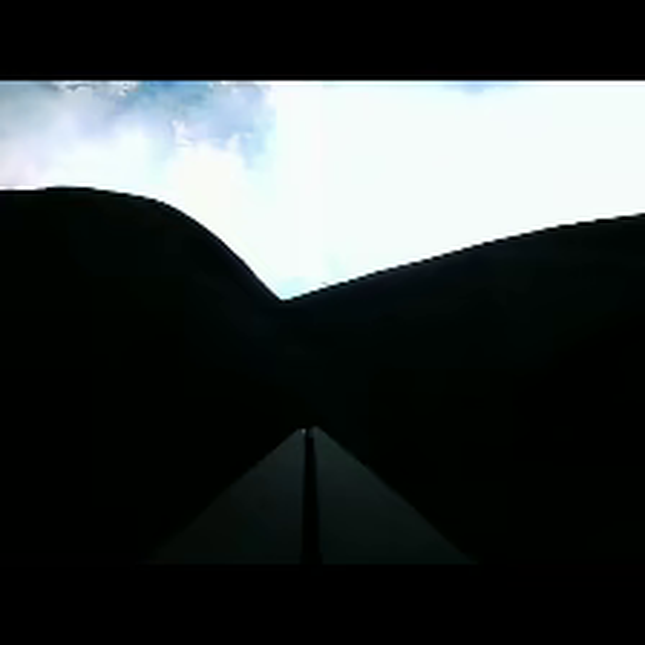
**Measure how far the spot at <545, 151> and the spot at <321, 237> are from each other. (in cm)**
14.8 cm

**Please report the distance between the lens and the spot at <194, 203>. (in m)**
0.446 m

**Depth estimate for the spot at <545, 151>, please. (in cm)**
42.7 cm

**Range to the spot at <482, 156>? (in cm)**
43.2 cm

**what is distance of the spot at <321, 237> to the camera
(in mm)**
433 mm

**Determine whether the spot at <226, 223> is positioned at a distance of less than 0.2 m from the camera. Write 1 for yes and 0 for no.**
0

